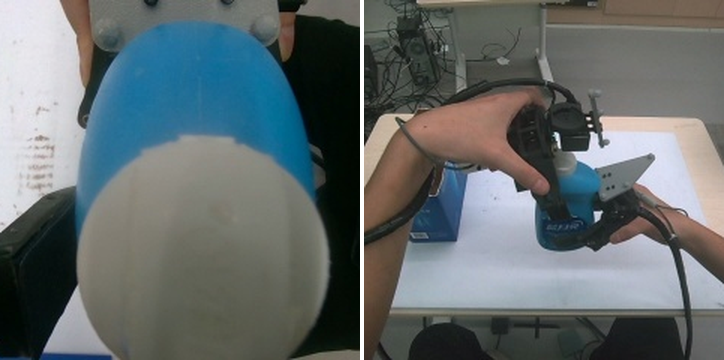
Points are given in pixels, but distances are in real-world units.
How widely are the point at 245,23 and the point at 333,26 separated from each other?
496mm

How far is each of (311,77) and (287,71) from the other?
37 millimetres

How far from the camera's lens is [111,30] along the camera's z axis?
0.232 ft

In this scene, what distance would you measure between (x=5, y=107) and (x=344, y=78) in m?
0.45

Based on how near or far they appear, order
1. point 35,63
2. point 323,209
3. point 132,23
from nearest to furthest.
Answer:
point 132,23 < point 35,63 < point 323,209

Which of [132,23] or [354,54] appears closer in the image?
[132,23]

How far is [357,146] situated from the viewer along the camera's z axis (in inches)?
17.34

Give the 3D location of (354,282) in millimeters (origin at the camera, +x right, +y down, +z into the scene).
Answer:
(240, 141, 437)

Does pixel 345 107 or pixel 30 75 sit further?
pixel 345 107

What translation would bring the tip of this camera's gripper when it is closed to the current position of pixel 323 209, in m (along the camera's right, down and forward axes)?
(0.205, 0.038, 0.377)

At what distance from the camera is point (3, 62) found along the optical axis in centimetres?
38.3

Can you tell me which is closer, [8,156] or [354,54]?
[8,156]

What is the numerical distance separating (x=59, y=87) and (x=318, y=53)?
14.29 inches

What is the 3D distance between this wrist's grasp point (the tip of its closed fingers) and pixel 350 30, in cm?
49.1

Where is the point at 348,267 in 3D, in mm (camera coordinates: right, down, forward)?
(232, 121, 439)

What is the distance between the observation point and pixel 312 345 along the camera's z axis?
19.44 inches

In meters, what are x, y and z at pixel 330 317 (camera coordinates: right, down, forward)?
(0.215, 0.196, 0.456)

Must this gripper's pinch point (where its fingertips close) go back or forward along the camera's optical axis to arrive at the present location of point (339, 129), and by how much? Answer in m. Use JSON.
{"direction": "forward", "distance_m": 0.350}

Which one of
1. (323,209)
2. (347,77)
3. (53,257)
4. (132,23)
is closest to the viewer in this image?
(132,23)

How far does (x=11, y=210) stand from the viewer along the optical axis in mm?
387

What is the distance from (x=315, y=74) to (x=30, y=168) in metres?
0.41

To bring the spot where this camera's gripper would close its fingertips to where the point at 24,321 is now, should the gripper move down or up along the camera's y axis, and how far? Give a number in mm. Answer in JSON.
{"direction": "down", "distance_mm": 29}

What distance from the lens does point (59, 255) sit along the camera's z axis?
100mm

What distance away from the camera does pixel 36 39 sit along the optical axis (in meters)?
0.38

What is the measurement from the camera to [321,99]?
1.557 feet

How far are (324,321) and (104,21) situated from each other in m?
0.51

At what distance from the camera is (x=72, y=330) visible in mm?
389
